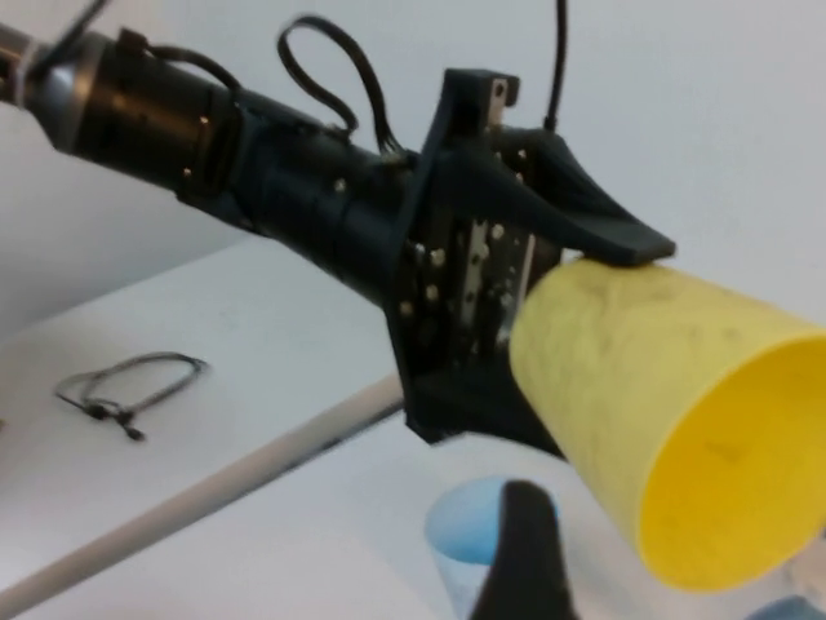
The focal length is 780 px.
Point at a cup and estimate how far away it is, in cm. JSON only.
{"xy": [670, 401], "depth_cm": 17.6}
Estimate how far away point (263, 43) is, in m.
1.024
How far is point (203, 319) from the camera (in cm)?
101.4
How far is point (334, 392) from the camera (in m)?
0.788
